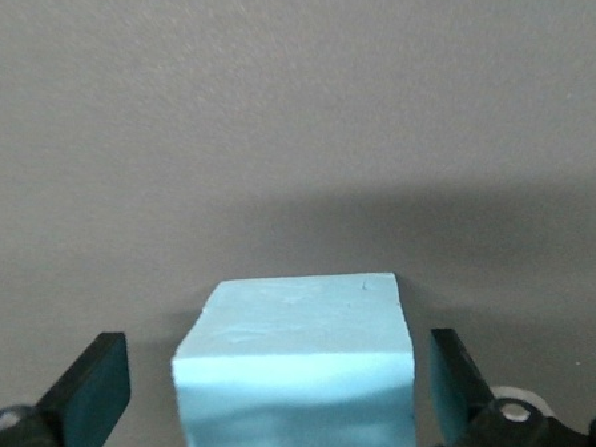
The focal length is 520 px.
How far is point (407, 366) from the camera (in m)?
0.123
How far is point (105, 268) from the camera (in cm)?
18.5
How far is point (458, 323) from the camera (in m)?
0.180
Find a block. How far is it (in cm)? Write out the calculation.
Pixel: (296, 366)
Opposite edges: (175, 384), (413, 377)
Size in the image = sqrt((413 - 175)**2 + (384 - 377)**2) = 238 px
Physical size ~ 5.9 cm
Distance from the camera = focal length * physical size / size in the image = 520 * 5.9 / 238 = 12.9 cm
